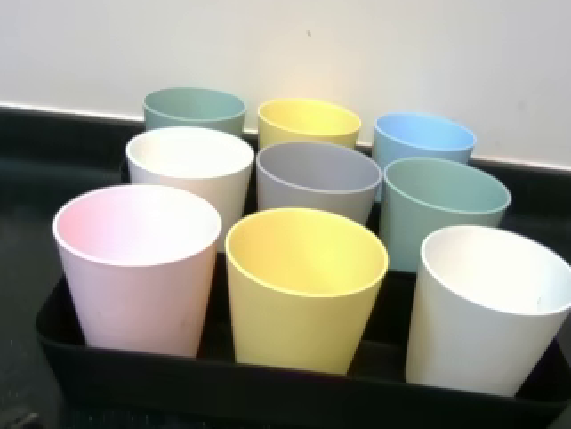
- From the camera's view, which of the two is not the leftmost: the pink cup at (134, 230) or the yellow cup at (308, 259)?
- the yellow cup
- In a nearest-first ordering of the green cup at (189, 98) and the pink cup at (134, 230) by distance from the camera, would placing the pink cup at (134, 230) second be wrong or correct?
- wrong
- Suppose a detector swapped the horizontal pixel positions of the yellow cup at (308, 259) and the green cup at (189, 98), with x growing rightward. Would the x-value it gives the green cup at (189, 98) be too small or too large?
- too large
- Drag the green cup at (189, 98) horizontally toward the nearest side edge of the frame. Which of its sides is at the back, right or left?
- right
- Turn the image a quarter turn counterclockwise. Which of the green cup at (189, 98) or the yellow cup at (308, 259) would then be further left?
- the green cup
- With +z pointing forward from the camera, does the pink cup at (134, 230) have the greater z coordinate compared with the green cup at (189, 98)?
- no
